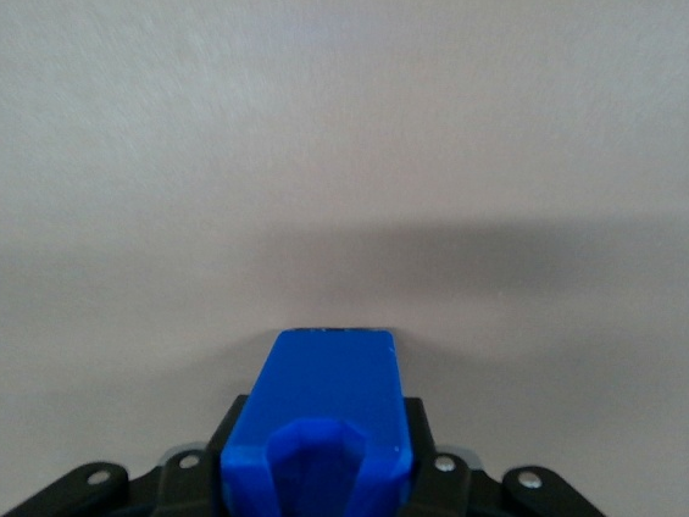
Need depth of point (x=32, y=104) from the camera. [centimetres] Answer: ~18.3 cm
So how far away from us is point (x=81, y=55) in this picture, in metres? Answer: ~0.179 m
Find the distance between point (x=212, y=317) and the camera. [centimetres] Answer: ~19.9 cm
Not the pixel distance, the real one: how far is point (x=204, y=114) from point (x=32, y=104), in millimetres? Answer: ~65 mm
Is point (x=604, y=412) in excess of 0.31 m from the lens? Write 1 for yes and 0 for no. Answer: 0
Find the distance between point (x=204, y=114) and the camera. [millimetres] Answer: ~183 mm
